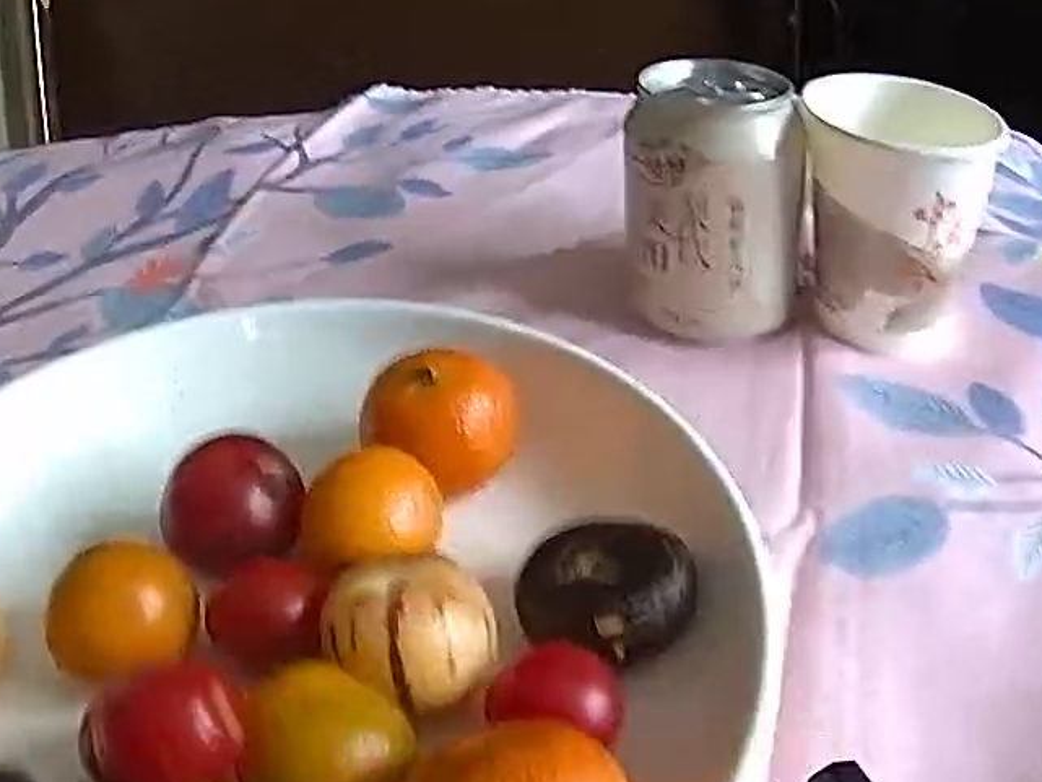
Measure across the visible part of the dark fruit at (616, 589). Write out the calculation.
Actual size ~ 4.2 cm
Edge pixels: (525, 562), (695, 612)
Size in the image = sqrt((695 - 525)**2 + (612 - 562)**2) = 177 px
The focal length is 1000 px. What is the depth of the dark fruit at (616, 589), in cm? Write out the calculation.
Depth = focal length * actual size / size in the image = 1000 * 4.2 / 177 = 23.7 cm
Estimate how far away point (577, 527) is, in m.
0.243
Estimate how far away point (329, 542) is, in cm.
24.6
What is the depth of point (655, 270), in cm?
33.6
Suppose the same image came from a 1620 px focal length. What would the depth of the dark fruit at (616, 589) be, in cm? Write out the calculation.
Depth = focal length * actual size / size in the image = 1620 * 4.2 / 177 = 38.4 cm
